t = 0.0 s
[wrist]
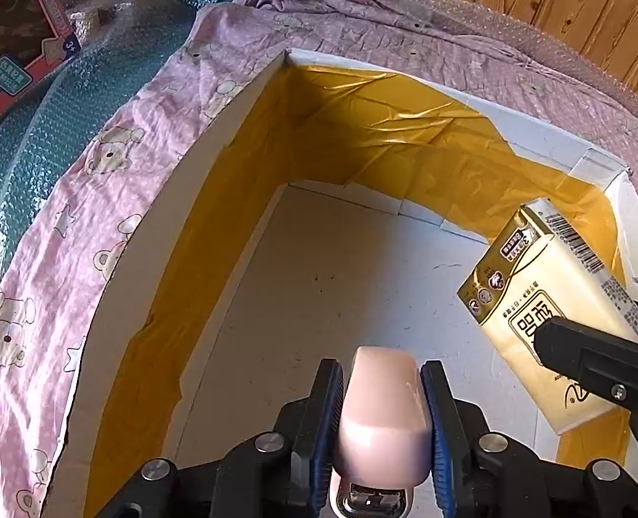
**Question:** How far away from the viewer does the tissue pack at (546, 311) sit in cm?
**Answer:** 10.9 cm.

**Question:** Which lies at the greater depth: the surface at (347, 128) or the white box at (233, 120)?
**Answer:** The surface at (347, 128).

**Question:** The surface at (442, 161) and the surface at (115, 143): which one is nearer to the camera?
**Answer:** The surface at (442, 161).

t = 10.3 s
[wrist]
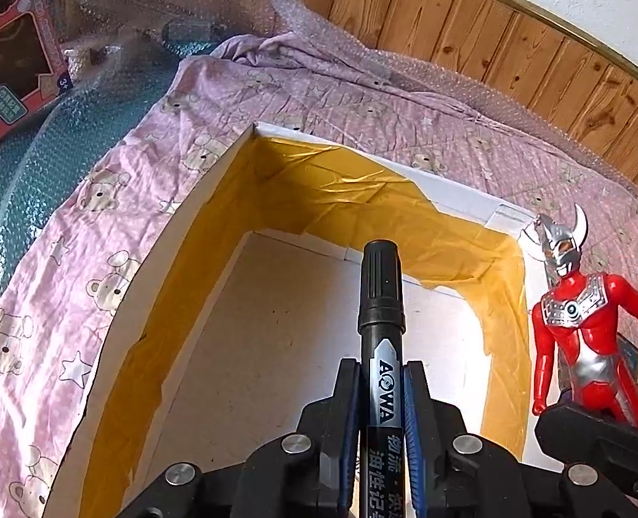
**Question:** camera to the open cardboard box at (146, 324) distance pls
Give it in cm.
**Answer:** 19.7 cm.

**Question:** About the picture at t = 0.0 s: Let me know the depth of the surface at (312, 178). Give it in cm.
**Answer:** 28.1 cm.

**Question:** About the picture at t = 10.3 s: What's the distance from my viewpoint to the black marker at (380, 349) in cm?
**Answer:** 11.2 cm.

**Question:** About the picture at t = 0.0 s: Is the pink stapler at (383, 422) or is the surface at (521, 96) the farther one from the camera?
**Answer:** The surface at (521, 96).

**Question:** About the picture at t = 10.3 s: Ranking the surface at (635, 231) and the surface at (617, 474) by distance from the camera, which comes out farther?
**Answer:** The surface at (635, 231).

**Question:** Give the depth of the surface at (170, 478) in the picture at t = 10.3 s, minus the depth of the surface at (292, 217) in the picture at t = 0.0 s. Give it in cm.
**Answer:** -21.5 cm.

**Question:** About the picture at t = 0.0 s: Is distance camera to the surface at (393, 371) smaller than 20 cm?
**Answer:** Yep.

